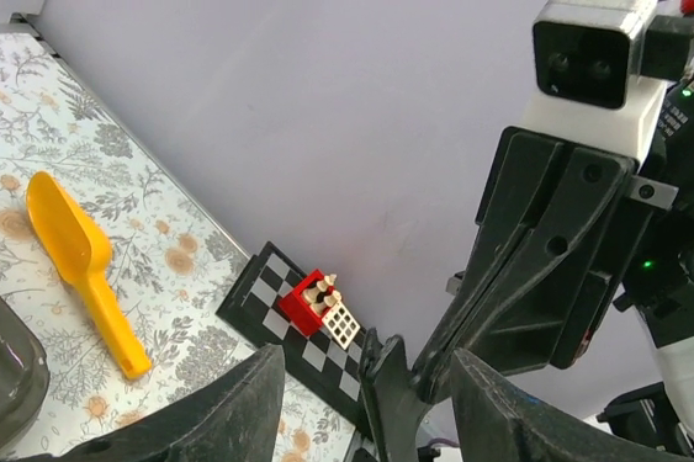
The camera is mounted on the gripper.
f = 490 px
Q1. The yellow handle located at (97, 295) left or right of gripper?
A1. left

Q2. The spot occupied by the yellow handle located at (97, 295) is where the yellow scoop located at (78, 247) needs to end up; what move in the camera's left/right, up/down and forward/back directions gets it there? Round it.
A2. right: 2 centimeters, down: 5 centimeters, forward: 0 centimeters

